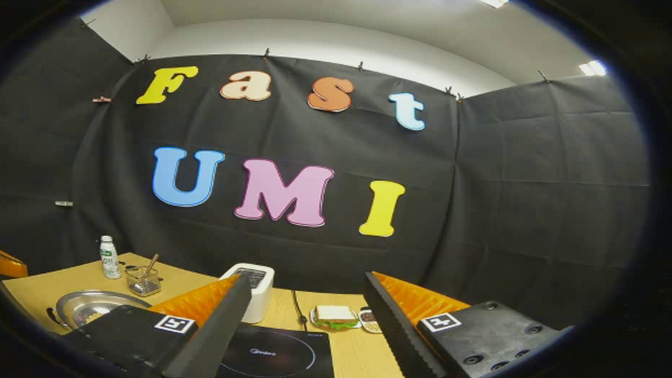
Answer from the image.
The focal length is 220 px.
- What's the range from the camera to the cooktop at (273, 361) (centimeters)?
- Approx. 27.1 centimeters.
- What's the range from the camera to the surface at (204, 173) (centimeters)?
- Approx. 73.0 centimeters.
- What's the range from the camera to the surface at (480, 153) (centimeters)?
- Approx. 79.9 centimeters.
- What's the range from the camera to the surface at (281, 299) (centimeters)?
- Approx. 59.7 centimeters.
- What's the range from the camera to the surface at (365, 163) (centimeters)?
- Approx. 83.9 centimeters.
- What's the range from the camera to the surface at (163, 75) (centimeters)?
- Approx. 64.4 centimeters.
